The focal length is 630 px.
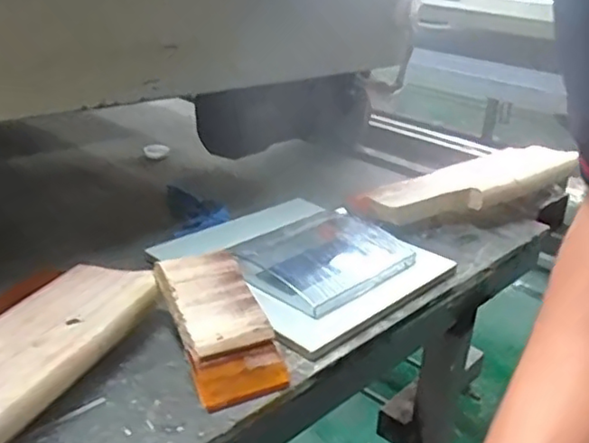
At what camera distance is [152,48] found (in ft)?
1.718

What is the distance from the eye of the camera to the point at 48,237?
24.39 inches

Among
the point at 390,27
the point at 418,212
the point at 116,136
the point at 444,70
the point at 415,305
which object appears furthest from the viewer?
the point at 444,70

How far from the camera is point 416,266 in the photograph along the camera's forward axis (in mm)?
570

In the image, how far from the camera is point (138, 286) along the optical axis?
1.531ft

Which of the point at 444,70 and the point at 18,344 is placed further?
the point at 444,70

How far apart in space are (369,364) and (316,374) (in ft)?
0.371

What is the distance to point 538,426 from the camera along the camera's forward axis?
0.898 feet

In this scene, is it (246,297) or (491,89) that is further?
(491,89)

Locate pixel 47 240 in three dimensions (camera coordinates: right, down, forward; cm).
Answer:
(-23.5, 1.9, 61.6)

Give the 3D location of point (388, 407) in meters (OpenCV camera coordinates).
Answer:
(0.119, 0.234, 0.788)

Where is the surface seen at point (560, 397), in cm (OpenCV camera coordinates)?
(12.1, 8.0, 28.0)

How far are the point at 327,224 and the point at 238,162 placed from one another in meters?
0.239

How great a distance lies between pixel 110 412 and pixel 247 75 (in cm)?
35.5

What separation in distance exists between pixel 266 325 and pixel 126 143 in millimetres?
539

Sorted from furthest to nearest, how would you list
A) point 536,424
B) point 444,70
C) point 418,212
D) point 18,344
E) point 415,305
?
point 444,70, point 418,212, point 415,305, point 18,344, point 536,424

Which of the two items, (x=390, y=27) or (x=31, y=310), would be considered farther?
(x=390, y=27)

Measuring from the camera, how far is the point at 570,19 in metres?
0.301

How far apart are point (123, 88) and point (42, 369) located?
0.795ft

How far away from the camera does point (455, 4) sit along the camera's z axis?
5.222 feet

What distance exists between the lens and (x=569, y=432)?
27.1cm

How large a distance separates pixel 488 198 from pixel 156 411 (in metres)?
0.421

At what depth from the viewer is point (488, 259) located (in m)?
0.609
